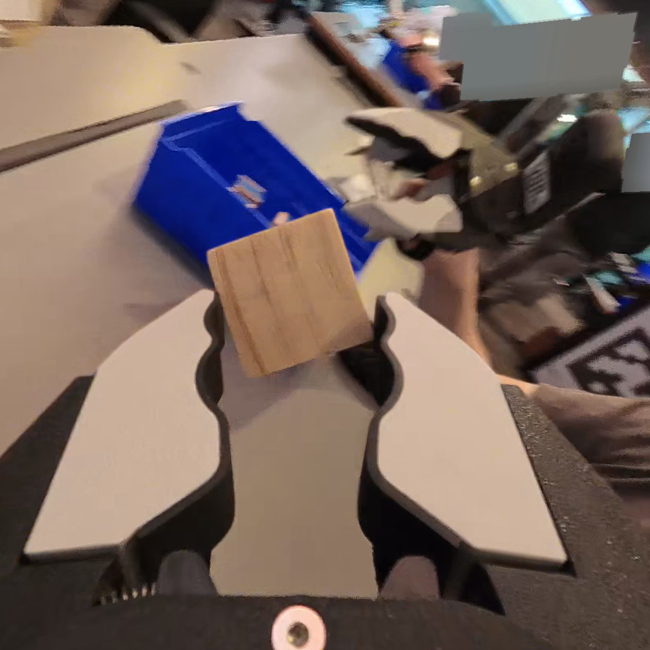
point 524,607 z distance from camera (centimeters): 5.8
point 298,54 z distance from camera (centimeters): 159.0
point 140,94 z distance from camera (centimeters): 64.3
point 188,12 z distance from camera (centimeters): 139.9
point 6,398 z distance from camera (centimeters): 29.4
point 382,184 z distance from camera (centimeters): 115.2
